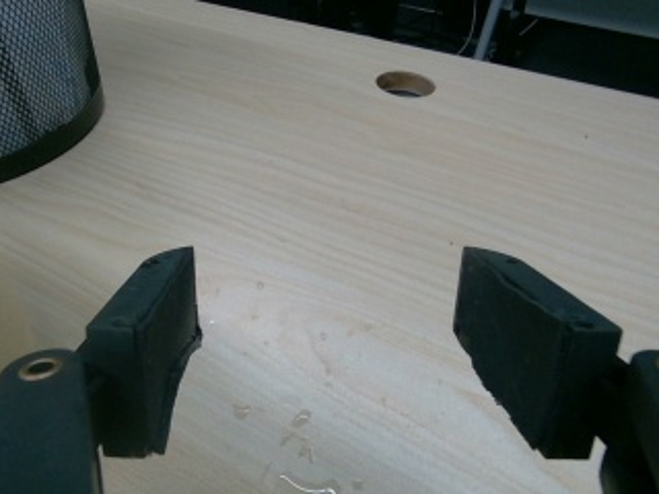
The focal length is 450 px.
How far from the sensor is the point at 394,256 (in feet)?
0.795

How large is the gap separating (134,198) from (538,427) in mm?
241

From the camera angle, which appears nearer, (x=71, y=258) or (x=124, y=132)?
(x=71, y=258)

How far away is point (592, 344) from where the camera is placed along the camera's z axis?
2.77 inches

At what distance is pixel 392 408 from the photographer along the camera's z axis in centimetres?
18.2

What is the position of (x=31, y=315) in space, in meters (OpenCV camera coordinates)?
(-0.137, 0.032, 0.193)

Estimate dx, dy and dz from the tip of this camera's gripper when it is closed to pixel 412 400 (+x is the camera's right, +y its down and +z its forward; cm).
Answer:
(3.5, 5.6, 7.3)

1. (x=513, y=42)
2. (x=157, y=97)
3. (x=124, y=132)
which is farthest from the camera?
(x=513, y=42)

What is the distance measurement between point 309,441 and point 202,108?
26.2 cm

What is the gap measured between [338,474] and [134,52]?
39.9cm

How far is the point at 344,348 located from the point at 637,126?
1.041 feet

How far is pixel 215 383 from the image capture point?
7.11 inches

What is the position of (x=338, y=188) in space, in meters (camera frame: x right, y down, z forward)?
(0.005, -0.036, 0.280)

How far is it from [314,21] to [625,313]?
1.988 meters

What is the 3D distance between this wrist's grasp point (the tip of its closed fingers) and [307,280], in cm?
11.3

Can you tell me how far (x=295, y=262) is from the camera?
23.2 centimetres

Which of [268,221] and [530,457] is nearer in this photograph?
[530,457]

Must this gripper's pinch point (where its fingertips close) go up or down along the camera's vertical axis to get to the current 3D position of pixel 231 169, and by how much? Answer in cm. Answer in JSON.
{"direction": "up", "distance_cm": 5.6}

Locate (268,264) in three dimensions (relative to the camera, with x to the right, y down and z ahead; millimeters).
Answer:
(-32, 9, 230)

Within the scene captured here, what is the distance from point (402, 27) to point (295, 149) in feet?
7.096

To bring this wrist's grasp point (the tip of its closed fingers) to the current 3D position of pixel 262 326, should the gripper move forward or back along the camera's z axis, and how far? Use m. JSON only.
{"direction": "forward", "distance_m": 0.090}

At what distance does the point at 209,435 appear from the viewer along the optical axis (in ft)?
0.543

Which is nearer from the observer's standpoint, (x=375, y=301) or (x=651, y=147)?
(x=375, y=301)

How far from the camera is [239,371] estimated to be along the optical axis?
7.32 inches

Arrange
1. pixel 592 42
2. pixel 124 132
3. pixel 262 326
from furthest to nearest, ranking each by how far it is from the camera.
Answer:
pixel 592 42 → pixel 124 132 → pixel 262 326

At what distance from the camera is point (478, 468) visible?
169mm

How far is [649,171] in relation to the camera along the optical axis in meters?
0.323
